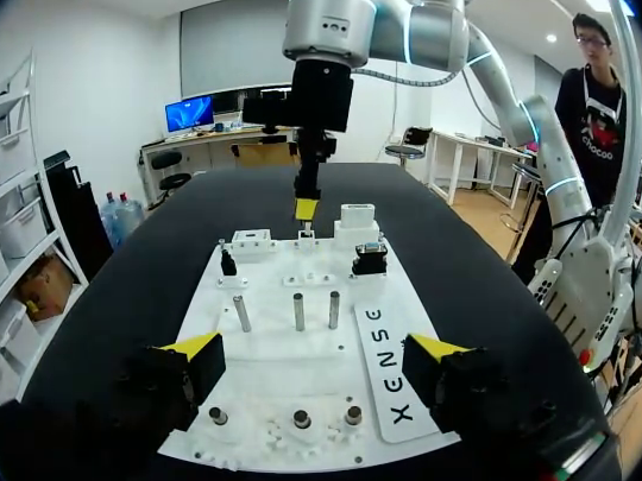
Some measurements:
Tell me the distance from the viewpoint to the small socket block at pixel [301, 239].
13.2 inches
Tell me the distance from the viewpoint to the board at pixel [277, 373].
7.0 inches
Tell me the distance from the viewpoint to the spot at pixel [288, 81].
103.9 inches
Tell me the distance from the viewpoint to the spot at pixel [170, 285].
11.0 inches
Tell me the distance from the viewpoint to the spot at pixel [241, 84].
103.2 inches
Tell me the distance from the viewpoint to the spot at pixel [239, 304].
7.7 inches
